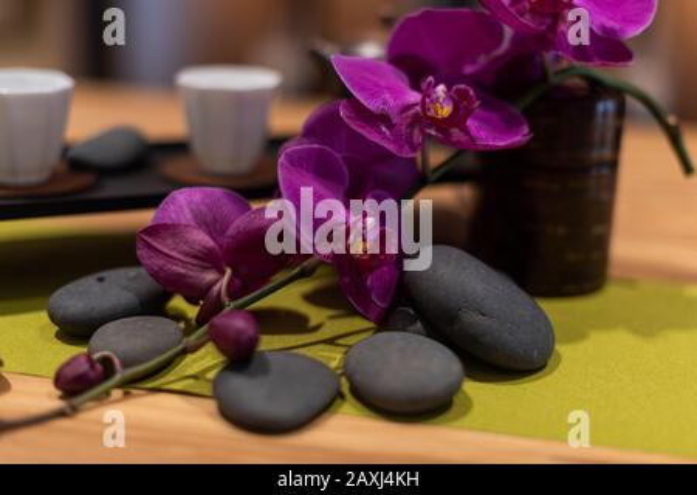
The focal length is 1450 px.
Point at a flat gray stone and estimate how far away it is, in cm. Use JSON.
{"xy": [480, 311], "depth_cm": 70.4}
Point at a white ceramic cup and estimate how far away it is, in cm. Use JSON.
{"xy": [228, 115], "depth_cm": 86.3}
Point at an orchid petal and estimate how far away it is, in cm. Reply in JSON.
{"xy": [358, 155], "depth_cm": 75.2}
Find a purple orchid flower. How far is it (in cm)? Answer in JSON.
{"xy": [431, 87], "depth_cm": 72.9}
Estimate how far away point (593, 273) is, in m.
0.826
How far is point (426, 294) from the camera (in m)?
0.715
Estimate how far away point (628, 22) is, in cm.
75.1
